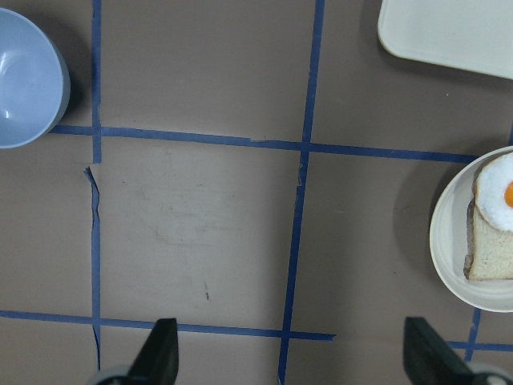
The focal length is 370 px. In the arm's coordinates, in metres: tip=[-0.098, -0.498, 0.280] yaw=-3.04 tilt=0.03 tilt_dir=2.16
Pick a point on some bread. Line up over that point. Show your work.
Bread: pixel (489, 261)
Where the gripper would land: (267, 209)
Error right in the image ≈ 0.261 m
Error up in the image ≈ -0.065 m
Image right, in the arm's axes = (cos(yaw), sin(yaw)) = (cos(-3.04), sin(-3.04)) = (-0.995, -0.101)
Image up, in the arm's axes = (-sin(yaw), cos(yaw)) = (0.101, -0.995)
Move = error right × image right + error up × image up = 0.261 × (-0.995, -0.101) + (-0.065) × (0.101, -0.995) = (-0.266, 0.038) m
New position = tip + move = (-0.098, -0.498) + (-0.266, 0.038) = (-0.364, -0.460) m
Distance to move = √((-0.266)² + 0.038²) = 0.269 m
Lined up to begin with (within 0.02 m)? 0.269 ≥ 0.02, so no
